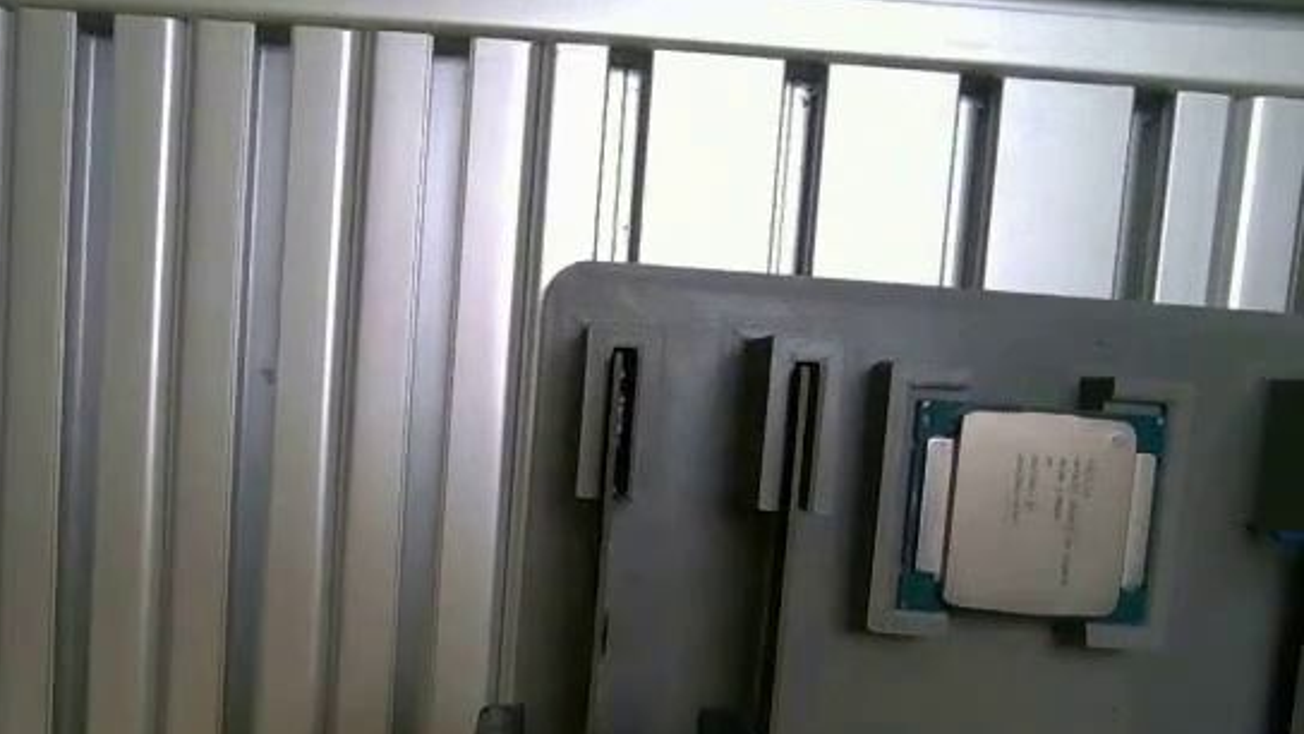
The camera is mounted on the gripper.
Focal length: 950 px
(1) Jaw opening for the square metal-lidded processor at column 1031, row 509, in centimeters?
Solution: 3.8 centimeters
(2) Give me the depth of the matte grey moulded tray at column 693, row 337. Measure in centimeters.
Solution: 20.8 centimeters
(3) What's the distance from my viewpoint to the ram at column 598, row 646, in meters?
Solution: 0.208 meters
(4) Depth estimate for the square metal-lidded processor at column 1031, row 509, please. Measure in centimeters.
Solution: 19.5 centimeters
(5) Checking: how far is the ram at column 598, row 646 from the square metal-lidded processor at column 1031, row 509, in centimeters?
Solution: 9.6 centimeters
